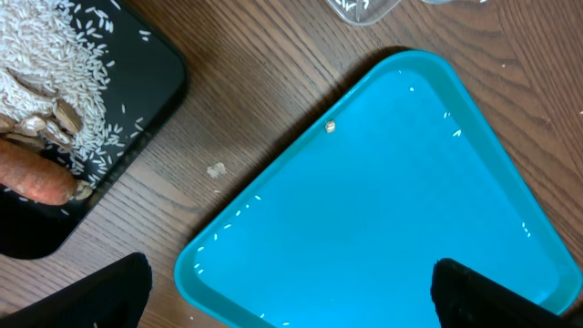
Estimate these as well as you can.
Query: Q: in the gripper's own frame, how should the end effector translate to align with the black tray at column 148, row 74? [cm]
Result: left by 10.1 cm and up by 3.8 cm
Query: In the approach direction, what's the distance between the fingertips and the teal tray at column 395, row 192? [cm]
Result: 17.0 cm
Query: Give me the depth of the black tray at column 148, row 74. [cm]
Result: 20.8 cm
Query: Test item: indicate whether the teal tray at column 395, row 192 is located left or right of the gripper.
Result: right
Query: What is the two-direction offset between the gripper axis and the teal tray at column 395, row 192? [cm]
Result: right by 9.8 cm and down by 7.5 cm
